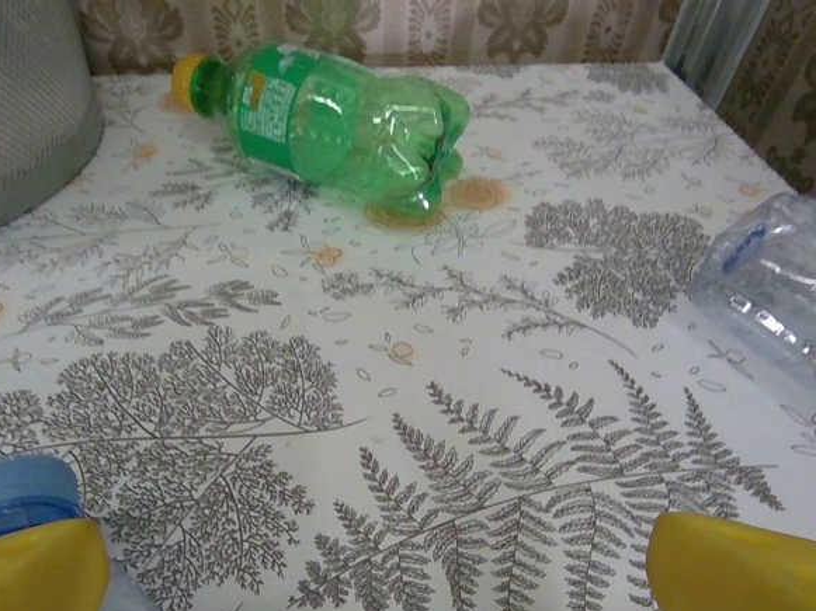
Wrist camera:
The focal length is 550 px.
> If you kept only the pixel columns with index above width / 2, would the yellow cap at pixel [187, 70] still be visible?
no
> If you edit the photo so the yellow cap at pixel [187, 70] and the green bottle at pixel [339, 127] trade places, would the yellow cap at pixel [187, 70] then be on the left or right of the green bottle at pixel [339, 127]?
right
